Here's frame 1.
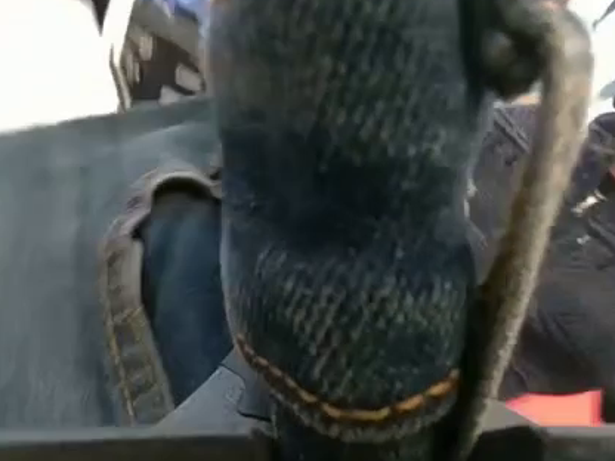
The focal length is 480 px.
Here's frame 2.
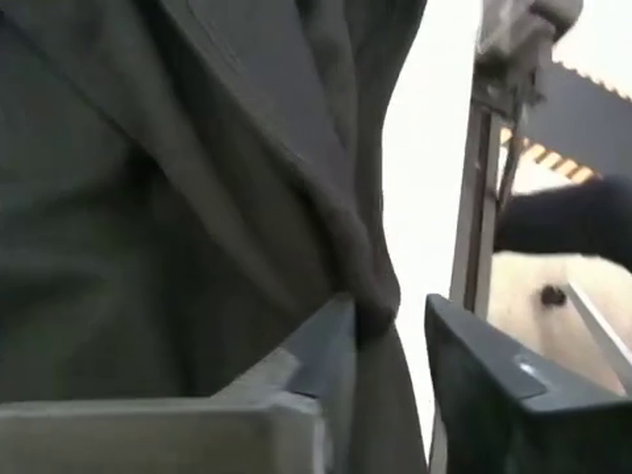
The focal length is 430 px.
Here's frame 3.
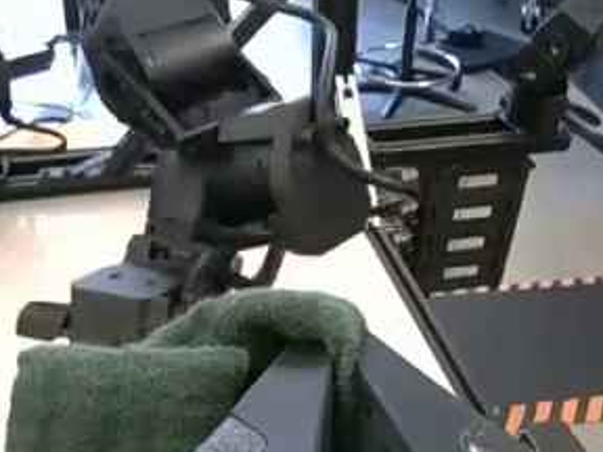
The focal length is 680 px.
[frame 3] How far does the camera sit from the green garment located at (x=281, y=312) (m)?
0.100 m

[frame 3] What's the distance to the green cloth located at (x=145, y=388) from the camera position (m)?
0.101 m

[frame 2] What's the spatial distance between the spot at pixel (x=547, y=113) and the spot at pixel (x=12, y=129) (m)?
1.659 m

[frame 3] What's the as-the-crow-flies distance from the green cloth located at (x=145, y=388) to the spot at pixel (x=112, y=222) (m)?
0.556 m

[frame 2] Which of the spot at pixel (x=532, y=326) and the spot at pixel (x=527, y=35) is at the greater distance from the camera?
the spot at pixel (x=532, y=326)

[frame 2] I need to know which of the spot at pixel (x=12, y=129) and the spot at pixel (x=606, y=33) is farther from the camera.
the spot at pixel (x=606, y=33)

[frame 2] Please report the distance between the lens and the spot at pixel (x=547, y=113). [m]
1.459 m

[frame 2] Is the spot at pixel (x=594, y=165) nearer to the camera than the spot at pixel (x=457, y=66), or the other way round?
the spot at pixel (x=457, y=66)

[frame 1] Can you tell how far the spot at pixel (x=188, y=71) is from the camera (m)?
0.711 m

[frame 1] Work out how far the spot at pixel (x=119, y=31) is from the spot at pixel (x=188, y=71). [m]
0.130 m

